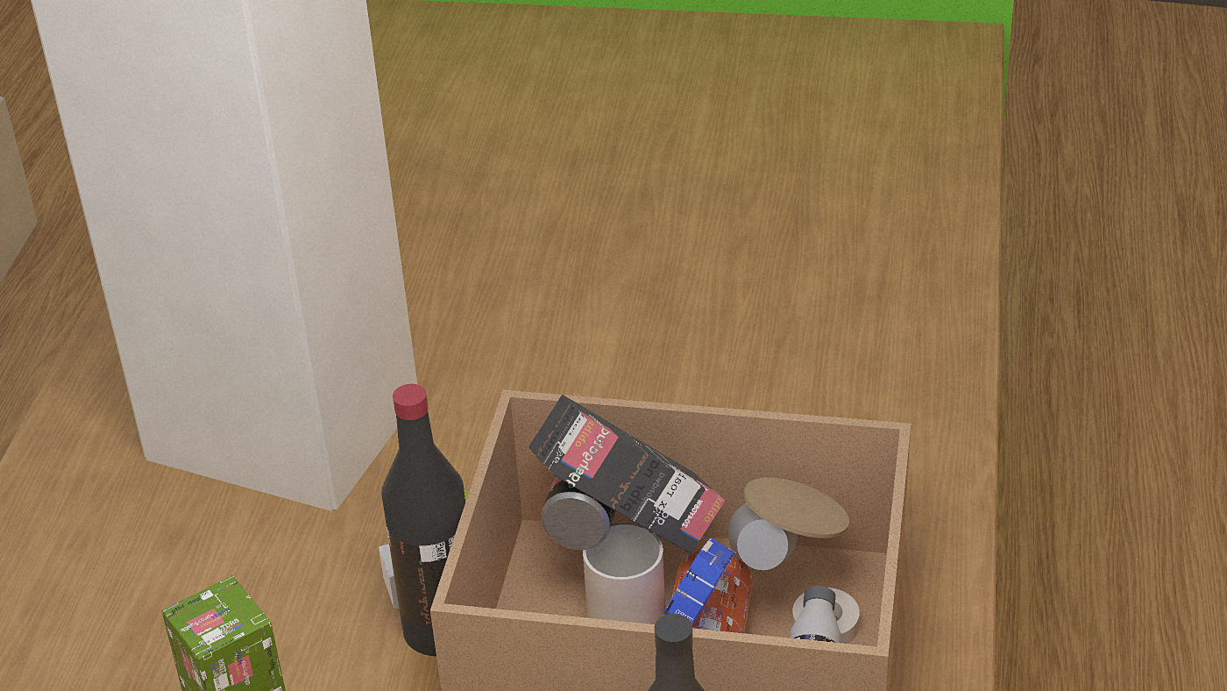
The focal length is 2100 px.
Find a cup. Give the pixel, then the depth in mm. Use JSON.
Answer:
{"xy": [759, 540], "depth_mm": 1943}

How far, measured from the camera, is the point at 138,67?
1.91 meters

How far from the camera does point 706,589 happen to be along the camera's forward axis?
6.099 feet

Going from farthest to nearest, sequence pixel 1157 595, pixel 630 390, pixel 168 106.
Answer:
1. pixel 1157 595
2. pixel 630 390
3. pixel 168 106

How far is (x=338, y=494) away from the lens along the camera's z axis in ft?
7.18

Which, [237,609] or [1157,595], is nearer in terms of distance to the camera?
[237,609]

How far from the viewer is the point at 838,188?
2603mm

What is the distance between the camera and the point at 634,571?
2052 mm

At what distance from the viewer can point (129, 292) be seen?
210.5 centimetres

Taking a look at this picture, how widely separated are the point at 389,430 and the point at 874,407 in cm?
52.7

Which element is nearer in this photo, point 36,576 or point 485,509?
point 485,509

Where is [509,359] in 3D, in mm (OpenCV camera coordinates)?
(-117, 15, 2372)

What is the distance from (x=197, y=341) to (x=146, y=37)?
0.36 metres

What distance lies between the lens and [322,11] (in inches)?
76.18

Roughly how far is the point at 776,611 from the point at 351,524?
455mm

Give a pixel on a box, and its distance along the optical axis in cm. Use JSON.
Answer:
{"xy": [700, 580], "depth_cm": 185.9}

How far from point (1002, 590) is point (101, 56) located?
5.117 ft

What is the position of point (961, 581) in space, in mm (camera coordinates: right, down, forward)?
(344, 234, 2075)

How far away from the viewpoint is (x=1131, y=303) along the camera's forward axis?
341.7cm
